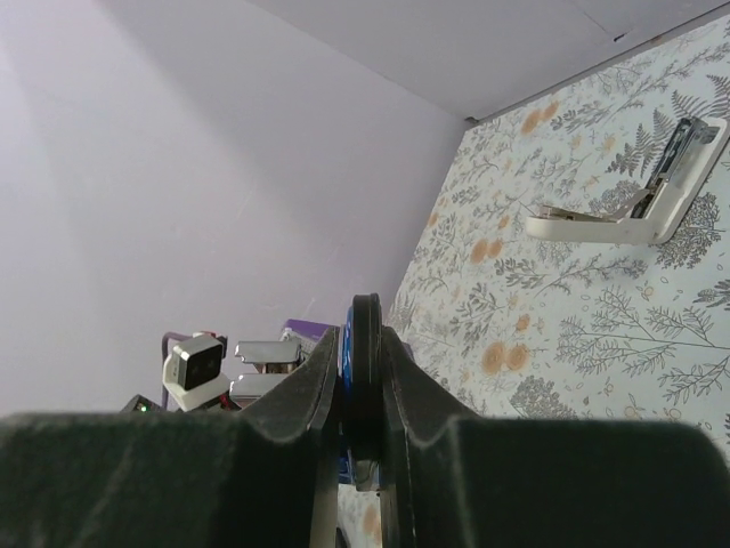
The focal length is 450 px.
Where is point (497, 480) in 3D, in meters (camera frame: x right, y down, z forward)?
(0.009, 0.014, 0.031)

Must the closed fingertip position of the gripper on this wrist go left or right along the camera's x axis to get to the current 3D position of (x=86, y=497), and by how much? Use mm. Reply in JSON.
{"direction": "left", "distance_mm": 18}

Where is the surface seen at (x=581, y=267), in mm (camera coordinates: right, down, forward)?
(210, -11, 435)

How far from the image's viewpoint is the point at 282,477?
4.7 centimetres

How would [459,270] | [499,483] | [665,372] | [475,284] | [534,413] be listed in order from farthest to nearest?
[459,270]
[475,284]
[534,413]
[665,372]
[499,483]

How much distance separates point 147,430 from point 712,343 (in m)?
0.361

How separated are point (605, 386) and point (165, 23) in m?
0.850

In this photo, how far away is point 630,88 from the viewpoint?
1.544 feet

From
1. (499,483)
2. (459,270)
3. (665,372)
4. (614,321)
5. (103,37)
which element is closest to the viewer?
(499,483)

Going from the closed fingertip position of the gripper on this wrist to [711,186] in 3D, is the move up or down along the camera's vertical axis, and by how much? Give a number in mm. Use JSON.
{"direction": "up", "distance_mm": 90}

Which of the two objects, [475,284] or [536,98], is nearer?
[475,284]

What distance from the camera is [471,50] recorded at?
0.665 meters

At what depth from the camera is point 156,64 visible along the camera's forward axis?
76.2 cm

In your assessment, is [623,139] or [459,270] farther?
[459,270]

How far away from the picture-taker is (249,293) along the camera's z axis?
33.06 inches

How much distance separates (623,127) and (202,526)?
53.9 centimetres

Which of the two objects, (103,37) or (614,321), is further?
(103,37)

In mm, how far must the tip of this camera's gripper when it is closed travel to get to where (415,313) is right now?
609

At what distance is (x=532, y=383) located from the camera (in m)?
0.436

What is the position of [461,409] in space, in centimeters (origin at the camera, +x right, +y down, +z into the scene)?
(1.7, 2.3, 8.0)

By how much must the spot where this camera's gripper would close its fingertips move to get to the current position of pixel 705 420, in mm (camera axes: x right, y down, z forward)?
(217, 71, 131)

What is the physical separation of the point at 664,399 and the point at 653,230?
0.429 feet

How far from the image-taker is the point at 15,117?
0.719 m

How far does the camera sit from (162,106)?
771 mm

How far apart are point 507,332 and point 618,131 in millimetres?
241

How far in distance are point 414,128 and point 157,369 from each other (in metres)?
0.668

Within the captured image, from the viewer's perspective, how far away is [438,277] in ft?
2.373
